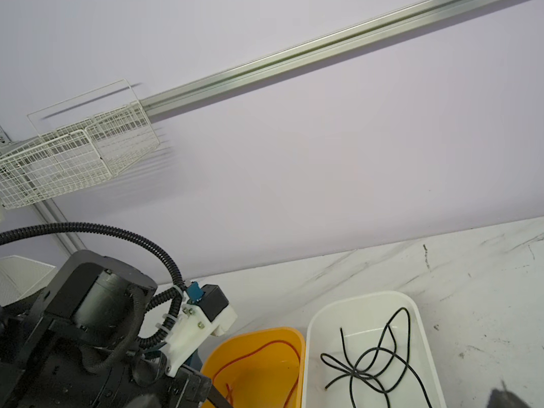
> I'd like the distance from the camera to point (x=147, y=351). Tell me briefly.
Maybe 32.9 cm.
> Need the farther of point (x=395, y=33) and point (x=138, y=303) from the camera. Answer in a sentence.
Point (x=395, y=33) is further.
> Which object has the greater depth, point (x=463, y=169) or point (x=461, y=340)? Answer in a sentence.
Point (x=463, y=169) is further away.
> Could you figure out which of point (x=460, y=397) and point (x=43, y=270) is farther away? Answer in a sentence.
Point (x=43, y=270) is the more distant one.
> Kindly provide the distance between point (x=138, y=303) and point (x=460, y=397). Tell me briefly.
Around 38.6 cm.
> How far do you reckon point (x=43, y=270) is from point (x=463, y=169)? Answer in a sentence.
It's about 85.4 cm.
